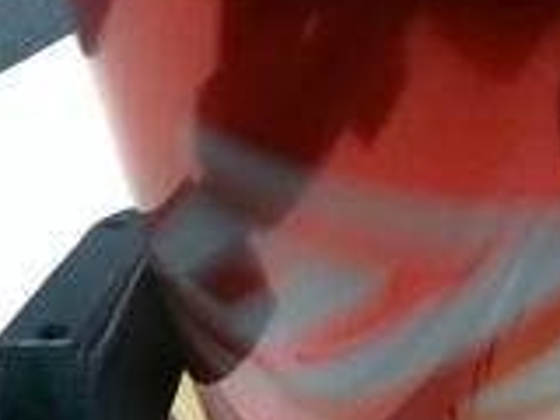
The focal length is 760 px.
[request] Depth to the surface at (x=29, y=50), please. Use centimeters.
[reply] 141.4 cm.
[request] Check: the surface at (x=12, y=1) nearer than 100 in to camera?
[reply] Yes.
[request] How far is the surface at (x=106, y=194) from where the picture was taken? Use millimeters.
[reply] 331 mm.
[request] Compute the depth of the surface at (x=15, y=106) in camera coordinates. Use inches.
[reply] 14.4 in.
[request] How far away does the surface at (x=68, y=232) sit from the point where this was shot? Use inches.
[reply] 12.6 in.
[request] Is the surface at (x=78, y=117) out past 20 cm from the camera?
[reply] Yes.
